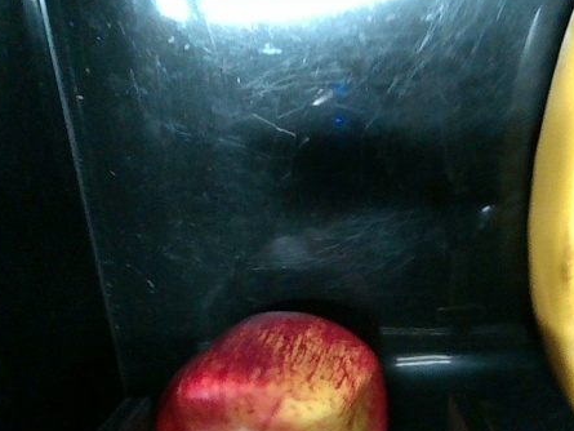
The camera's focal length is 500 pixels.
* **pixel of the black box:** 306,160
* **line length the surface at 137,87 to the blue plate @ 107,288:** blue plate not visible
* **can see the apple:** yes
